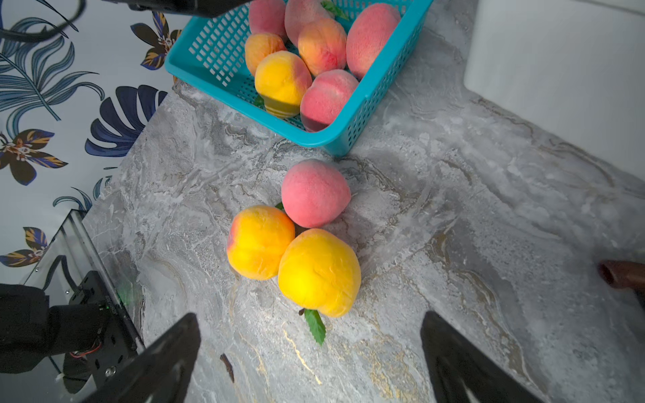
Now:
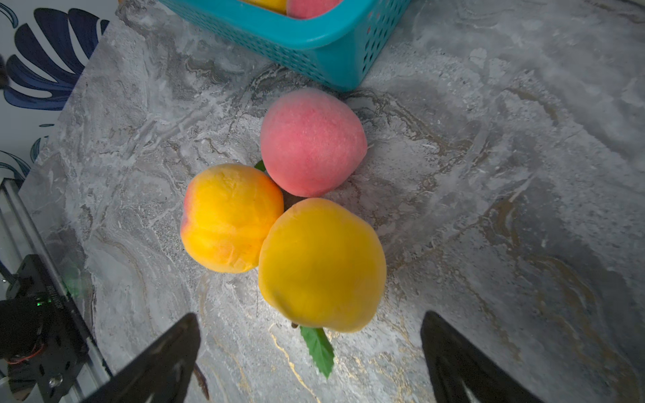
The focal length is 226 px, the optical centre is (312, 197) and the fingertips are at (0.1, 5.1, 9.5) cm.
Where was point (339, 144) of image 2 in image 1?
[330, 195]
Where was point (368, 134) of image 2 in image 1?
[353, 186]
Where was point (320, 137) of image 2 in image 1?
[319, 191]
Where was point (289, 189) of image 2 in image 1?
[299, 222]
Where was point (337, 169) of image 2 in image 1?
[330, 210]
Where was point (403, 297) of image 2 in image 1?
[376, 299]
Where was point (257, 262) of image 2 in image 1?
[277, 271]
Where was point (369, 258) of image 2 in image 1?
[347, 266]
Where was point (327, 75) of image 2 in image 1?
[326, 149]
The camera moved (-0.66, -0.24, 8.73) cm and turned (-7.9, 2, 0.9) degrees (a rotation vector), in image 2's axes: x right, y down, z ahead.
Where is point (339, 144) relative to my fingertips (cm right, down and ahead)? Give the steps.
Same point in image 1: (330, 195)
Lens distortion: small, but non-square pixels can throw off triangulation
Estimated depth ≈ 14.5 cm
Right of the camera ≈ 1.7 cm
Down from the camera ≈ -3.1 cm
From the fingertips = (right, down, depth) − fingertips = (1.7, -3.1, 14.5) − (0.1, 5.1, 9.5) = (1.6, -8.2, 5.0) cm
Between the fingers? no
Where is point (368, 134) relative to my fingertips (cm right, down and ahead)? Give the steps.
Same point in image 1: (353, 186)
Lens distortion: small
With the camera's turn undone = (353, 186) rotated by (7.9, -2, -0.9) degrees = (345, 154)
Shift in x = 345 − 368 = -23 px
Pixels from centre = 345 − 312 = 33 px
Depth = (focal length × move right − pixels from centre × move ahead) ÷ shift = (226 × (-0.66) − 33 × 8.73) ÷ (-23) = (-149.16 − 288.09) ÷ (-23) = -437.25 ÷ (-23) = 19.0 cm
Right of the camera ≈ 4.7 cm
Down from the camera ≈ -5.0 cm
From the fingertips = (right, down, depth) − fingertips = (4.7, -5.0, 19.0) − (0.1, 5.1, 9.5) = (4.6, -10.1, 9.5) cm
Between the fingers? no
